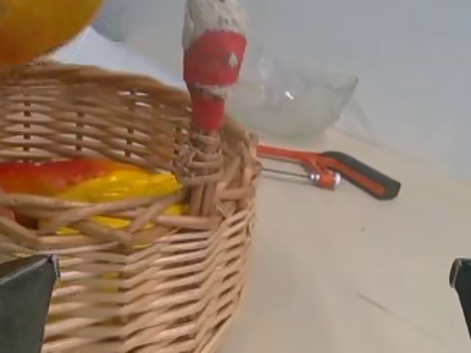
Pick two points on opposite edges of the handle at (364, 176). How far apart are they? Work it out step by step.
Real span ≈ 9.1 cm
Opposite edges: (322, 154), (398, 195)
Span in the image = sqrt((398 - 322)^2 + (195 - 154)^2) = 86 px
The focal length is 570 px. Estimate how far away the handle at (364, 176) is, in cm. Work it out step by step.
Distance = focal length * real span / span in the image = 570 * 9.1 / 86 = 60.3 cm
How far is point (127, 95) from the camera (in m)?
0.37
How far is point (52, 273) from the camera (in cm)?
10.0
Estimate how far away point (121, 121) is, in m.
0.38
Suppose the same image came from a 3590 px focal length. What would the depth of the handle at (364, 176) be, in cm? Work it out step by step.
Distance = focal length * real span / span in the image = 3590 * 9.1 / 86 = 379.9 cm
